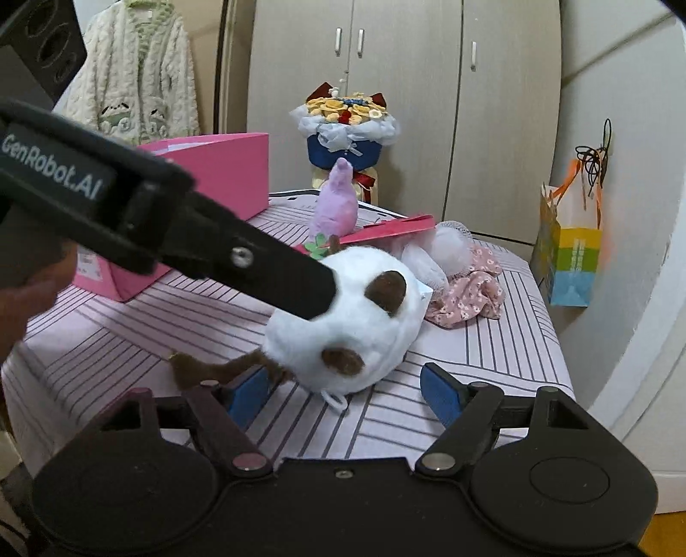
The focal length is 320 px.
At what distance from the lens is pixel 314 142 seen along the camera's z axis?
727mm

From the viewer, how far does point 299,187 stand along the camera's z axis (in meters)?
1.048

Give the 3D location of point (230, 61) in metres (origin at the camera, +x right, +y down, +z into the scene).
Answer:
(-0.451, -0.953, 0.963)

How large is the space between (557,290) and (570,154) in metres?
0.505

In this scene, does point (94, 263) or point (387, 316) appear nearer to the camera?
point (387, 316)

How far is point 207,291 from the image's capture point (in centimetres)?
25.0

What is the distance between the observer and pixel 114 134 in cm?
76.3

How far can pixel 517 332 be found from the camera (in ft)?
0.768

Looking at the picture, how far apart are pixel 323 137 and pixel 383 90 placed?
349 millimetres

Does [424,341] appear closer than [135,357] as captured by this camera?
No

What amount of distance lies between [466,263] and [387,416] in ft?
0.422

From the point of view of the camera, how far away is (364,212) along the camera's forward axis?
50.0 cm

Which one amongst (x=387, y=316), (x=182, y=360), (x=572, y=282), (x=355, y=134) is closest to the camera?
(x=387, y=316)

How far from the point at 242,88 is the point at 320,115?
2.284 ft

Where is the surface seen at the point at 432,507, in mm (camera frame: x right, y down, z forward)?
(15, 35, 44)

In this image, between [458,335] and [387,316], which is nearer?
[387,316]

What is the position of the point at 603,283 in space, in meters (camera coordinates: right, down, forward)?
(0.544, -0.033, 0.502)

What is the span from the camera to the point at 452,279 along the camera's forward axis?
8.90 inches

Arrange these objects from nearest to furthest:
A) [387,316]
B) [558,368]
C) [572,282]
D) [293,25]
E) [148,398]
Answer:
[148,398]
[387,316]
[558,368]
[572,282]
[293,25]

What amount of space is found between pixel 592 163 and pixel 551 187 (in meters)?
0.139

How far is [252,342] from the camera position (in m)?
0.199

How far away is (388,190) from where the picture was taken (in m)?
0.995

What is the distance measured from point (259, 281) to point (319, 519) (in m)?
0.062
